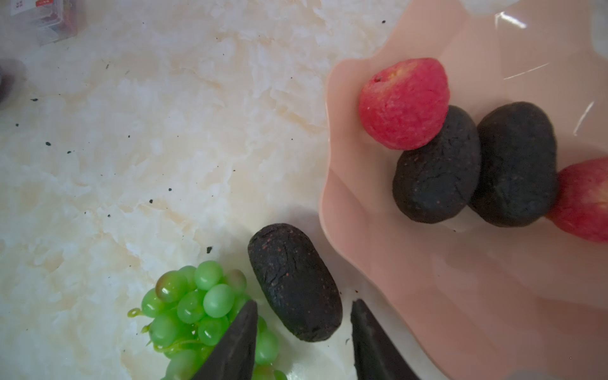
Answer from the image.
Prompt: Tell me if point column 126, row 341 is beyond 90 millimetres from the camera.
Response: Yes

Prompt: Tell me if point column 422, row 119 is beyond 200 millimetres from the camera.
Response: No

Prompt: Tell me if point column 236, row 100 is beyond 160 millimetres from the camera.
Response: Yes

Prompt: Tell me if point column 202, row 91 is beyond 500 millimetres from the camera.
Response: No

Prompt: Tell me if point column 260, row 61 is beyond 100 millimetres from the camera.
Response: Yes

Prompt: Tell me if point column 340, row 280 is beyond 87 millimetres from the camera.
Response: Yes

